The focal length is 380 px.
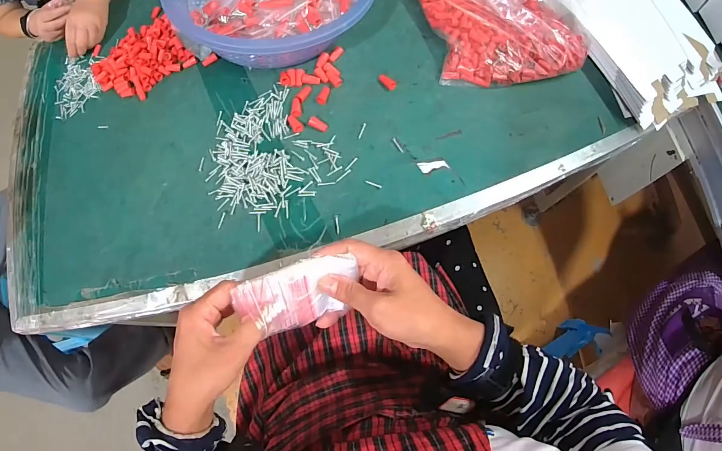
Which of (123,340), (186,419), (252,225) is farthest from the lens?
(123,340)

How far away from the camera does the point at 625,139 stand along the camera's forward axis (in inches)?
17.34

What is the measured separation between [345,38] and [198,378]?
444 millimetres

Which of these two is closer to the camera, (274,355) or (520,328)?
(274,355)

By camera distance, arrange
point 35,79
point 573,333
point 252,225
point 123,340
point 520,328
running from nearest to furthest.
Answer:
1. point 252,225
2. point 35,79
3. point 123,340
4. point 573,333
5. point 520,328

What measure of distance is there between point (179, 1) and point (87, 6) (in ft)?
0.740

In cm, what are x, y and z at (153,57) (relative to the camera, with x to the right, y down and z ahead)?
(-29.0, -23.8, 43.8)

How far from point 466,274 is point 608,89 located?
14.16 inches

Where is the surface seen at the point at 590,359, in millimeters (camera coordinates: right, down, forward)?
(787, 462, 1036)

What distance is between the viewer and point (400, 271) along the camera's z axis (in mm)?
299

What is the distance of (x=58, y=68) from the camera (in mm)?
458

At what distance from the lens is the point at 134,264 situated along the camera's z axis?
386 millimetres

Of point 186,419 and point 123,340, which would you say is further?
point 123,340

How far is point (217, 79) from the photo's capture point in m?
0.451

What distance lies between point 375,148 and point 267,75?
0.172 m

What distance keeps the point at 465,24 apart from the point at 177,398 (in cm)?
52.5

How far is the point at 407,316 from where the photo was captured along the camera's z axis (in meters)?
0.291

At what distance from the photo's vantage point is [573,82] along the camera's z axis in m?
0.458

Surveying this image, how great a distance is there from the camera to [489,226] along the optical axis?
45.87 inches

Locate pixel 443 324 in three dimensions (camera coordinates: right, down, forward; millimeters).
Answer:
(69, 81, 297)

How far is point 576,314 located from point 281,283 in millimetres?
1137

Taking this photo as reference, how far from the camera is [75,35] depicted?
0.410 m

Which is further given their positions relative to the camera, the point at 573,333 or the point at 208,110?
the point at 573,333
